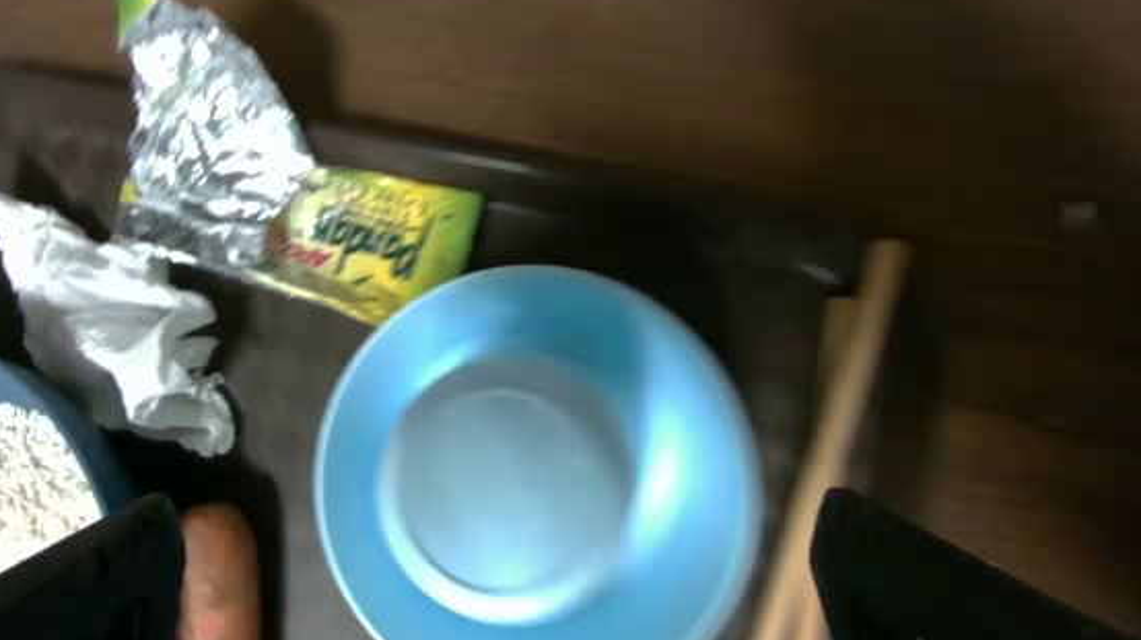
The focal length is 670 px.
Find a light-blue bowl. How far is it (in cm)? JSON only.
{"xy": [540, 490], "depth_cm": 14.2}
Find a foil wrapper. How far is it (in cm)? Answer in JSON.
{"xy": [221, 153], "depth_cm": 23.4}
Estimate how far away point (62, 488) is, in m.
0.239
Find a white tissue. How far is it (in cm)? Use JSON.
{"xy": [110, 320], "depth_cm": 23.1}
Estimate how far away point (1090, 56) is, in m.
0.227
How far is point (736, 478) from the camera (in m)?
0.177
